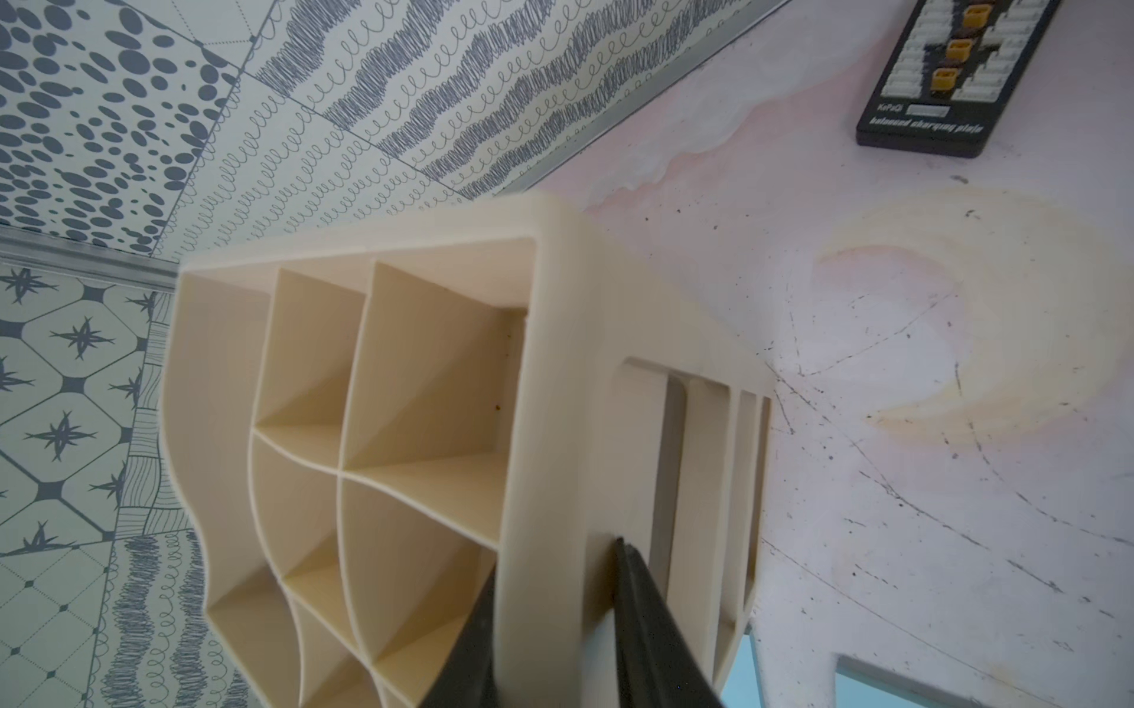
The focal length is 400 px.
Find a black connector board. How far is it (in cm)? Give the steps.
Location: (966, 45)
Opposite edges: (899, 42), (1009, 97)
Apparent span = √((1009 - 899)² + (97 - 42)²) = 123 px
Physical span ≈ 7.2 cm
Distance = focal length · physical span / apparent span = 400 · 7.2 / 123 = 23.4 cm
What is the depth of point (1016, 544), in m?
0.213
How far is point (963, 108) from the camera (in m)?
0.238
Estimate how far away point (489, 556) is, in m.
0.140
